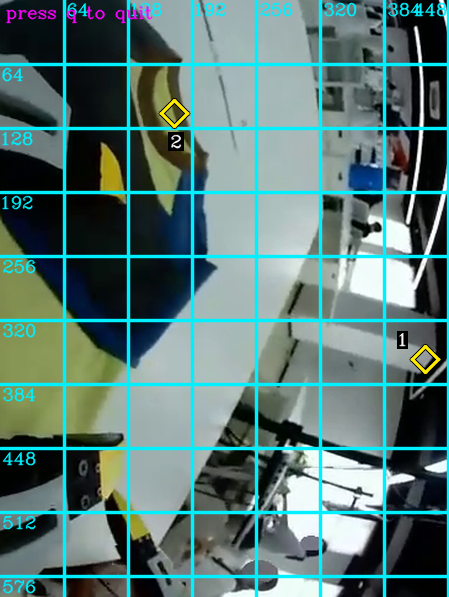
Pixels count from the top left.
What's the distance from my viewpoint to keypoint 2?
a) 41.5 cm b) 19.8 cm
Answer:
b
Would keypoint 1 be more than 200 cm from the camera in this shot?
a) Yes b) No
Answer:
a
